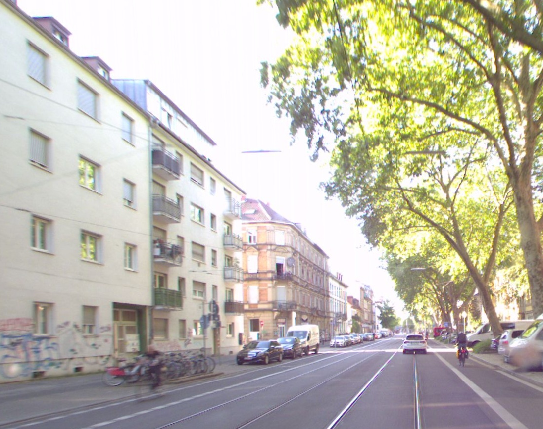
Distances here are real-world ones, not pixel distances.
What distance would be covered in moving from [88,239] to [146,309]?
18.5ft

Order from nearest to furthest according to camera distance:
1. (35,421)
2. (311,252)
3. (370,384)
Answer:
(35,421) < (370,384) < (311,252)

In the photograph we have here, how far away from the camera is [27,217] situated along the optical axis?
22.6m

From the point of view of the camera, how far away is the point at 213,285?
39.1 m

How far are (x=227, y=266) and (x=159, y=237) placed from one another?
9.42 m

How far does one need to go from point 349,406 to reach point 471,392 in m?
3.51

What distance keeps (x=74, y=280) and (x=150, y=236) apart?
699 centimetres

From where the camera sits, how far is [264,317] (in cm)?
5868

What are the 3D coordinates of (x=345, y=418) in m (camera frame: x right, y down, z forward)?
(1.25, 3.53, 8.08)

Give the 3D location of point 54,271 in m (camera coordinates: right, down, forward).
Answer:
(-8.61, 2.64, 23.42)

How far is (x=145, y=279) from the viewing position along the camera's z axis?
29908mm

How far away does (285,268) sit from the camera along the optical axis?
199 ft

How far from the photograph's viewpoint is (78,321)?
954 inches

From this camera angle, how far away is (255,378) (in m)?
19.0

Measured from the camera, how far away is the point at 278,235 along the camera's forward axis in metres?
61.4

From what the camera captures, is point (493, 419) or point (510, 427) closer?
point (510, 427)

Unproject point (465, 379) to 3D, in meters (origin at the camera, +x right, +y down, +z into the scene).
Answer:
(6.02, 4.97, 13.67)

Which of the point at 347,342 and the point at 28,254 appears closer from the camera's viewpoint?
the point at 28,254

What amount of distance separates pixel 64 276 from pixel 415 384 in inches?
663

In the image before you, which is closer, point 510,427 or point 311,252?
point 510,427

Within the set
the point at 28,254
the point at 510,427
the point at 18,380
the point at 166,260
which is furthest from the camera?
the point at 166,260

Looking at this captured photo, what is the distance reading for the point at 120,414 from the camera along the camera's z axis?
37.1ft

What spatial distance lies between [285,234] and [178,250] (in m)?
27.9
